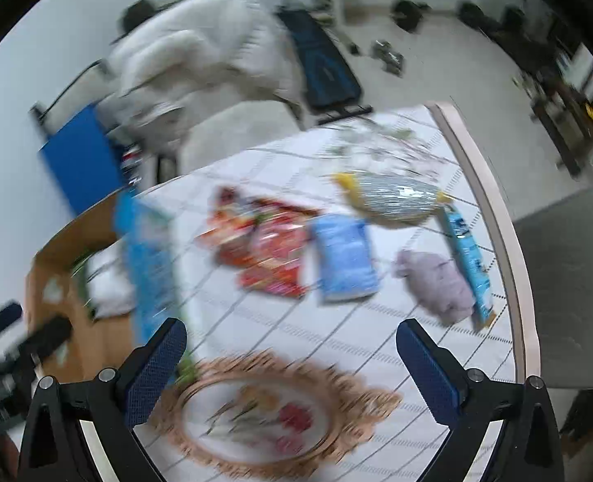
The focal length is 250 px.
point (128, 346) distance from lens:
32.2 centimeters.
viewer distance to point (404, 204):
27.3 centimeters.
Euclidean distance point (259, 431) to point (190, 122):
88.3 centimeters.
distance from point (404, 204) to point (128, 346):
45.8 centimeters.
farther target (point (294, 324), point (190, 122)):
Point (190, 122).
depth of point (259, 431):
26.9 centimeters.
